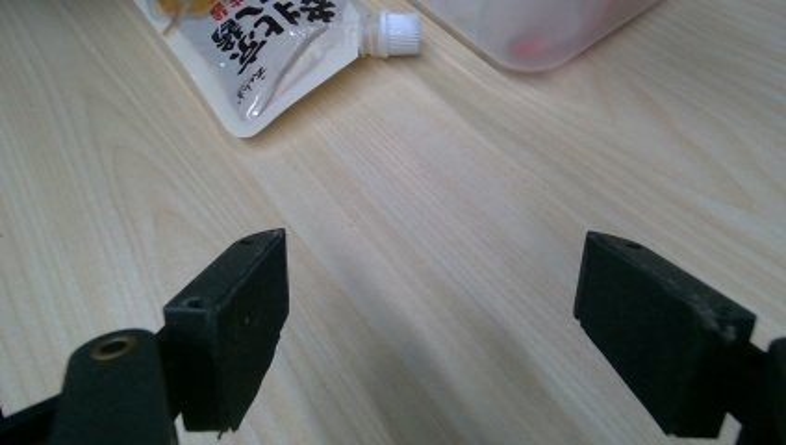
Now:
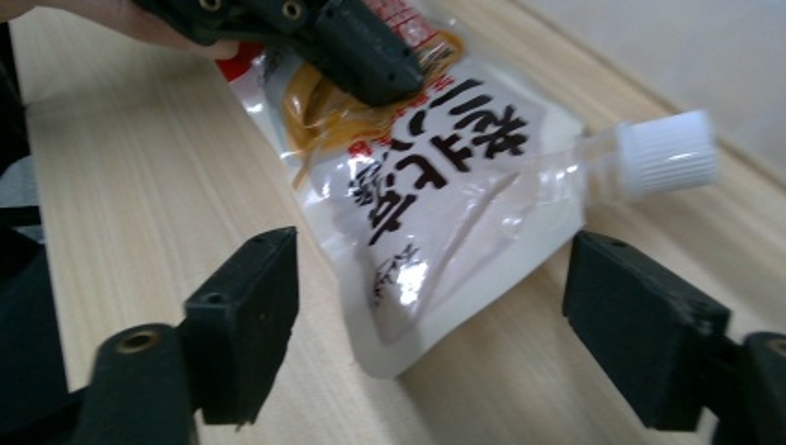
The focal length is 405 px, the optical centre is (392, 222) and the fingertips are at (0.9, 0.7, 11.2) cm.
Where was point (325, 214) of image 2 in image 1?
[192, 50]
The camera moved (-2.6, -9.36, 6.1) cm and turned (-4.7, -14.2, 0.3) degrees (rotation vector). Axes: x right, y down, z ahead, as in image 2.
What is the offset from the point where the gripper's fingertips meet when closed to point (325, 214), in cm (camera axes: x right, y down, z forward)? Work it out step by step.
Same point in image 1: (192, 50)
Lens distortion: small
Without the rotation = (192, 50) rotated by (4.7, 14.2, -0.3) degrees = (300, 27)
Parallax in y = 27 − 214 = -187 px
Pixels from centre = 27 − 222 = -195 px
Depth = (focal length × move down − pixels from centre × move ahead) ÷ parallax = (405 × (-9.36) − (-195) × 6.1) ÷ (-187) = (-3790.8 − (-1189.5)) ÷ (-187) = -2601.3 ÷ (-187) = 13.9 cm
Right of the camera = (x − centre x) × depth ÷ focal length = (325 − 392) × 13.9 ÷ 405 = -2.3 cm
Down from the camera = (y − centre y) × depth ÷ focal length = (214 − 222) × 13.9 ÷ 405 = -0.3 cm
Offset = (right, down, depth) − fingertips = (-2.3, -0.3, 13.9) − (0.9, 0.7, 11.2) = (-3.2, -1.0, 2.7) cm
Between the fingers? no
